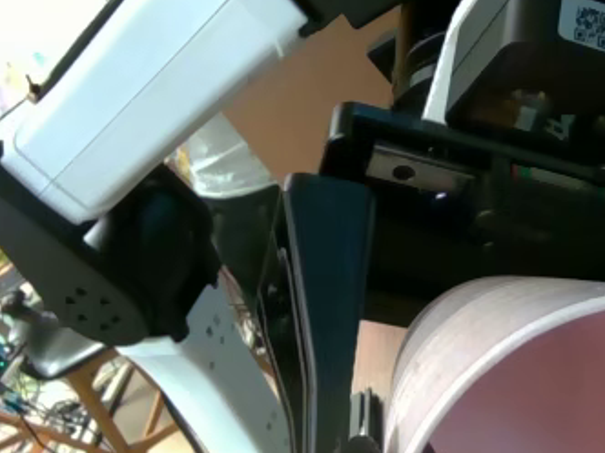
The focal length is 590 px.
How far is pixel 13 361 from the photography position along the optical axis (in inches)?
69.60

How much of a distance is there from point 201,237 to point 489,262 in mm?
264

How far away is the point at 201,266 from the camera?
0.40 m

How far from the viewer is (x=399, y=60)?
8.66 inches

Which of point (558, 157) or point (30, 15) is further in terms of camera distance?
point (30, 15)

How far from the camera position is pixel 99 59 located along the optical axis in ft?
0.87

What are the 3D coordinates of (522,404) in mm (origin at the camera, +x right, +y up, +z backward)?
(51, -41, -129)

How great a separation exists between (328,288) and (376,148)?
0.04m

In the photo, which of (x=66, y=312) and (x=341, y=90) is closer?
(x=66, y=312)

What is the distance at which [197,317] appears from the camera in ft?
1.29

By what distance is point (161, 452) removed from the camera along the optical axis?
96.95 inches

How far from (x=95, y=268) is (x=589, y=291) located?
29.3 cm

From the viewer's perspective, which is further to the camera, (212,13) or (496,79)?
(212,13)

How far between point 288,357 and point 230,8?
13.4 cm

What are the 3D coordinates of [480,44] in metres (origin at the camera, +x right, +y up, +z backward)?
(0.038, 0.039, -0.124)

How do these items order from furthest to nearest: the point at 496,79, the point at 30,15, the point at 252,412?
the point at 30,15
the point at 252,412
the point at 496,79

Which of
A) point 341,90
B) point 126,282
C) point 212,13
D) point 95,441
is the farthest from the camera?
point 95,441

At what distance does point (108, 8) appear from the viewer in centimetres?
26.1

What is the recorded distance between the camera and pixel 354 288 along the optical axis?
13.6cm

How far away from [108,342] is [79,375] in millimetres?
1657

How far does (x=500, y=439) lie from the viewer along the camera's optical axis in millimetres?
129

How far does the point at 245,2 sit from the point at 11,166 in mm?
163

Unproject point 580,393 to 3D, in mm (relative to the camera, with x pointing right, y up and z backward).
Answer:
(62, -37, -123)
